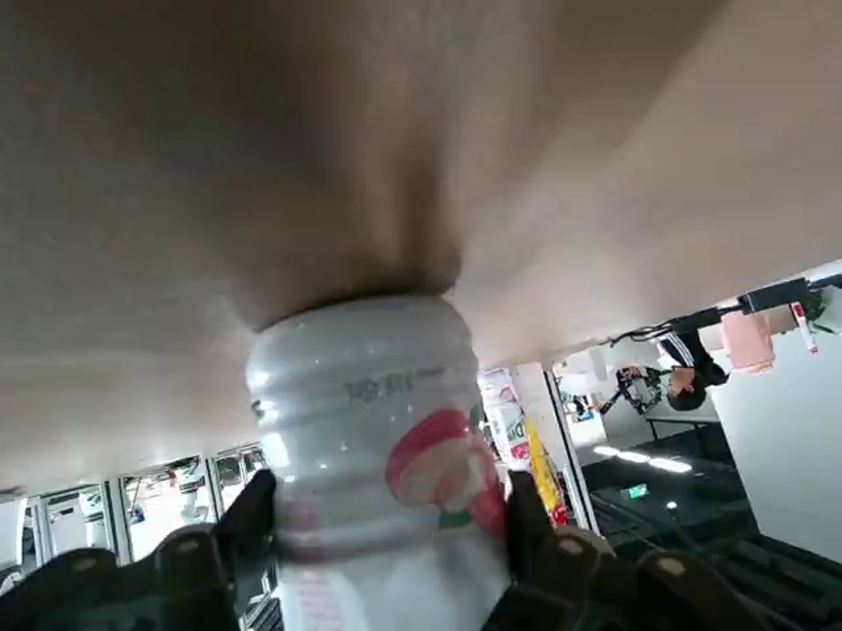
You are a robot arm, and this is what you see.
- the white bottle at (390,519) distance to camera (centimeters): 12
